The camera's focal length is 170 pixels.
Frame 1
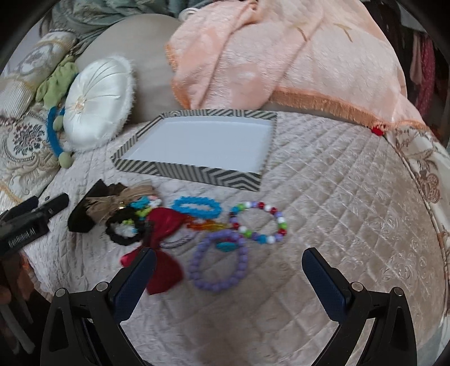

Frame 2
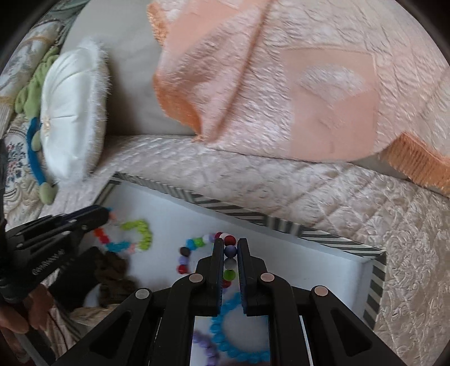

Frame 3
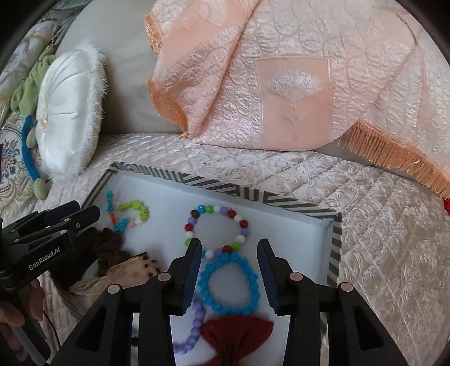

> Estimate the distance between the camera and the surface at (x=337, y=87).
5.5in
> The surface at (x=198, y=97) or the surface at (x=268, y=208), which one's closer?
The surface at (x=268, y=208)
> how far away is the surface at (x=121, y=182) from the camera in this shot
10.2in
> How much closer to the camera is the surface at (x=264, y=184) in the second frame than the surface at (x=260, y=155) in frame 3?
2.3in
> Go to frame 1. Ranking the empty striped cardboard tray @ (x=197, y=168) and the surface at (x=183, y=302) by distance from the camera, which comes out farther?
The empty striped cardboard tray @ (x=197, y=168)
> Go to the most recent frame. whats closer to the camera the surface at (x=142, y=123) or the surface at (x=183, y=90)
The surface at (x=183, y=90)
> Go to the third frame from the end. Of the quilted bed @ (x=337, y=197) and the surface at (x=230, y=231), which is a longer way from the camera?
The quilted bed @ (x=337, y=197)
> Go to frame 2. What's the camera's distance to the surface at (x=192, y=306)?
2.4in
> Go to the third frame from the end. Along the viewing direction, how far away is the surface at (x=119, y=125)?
17.8in
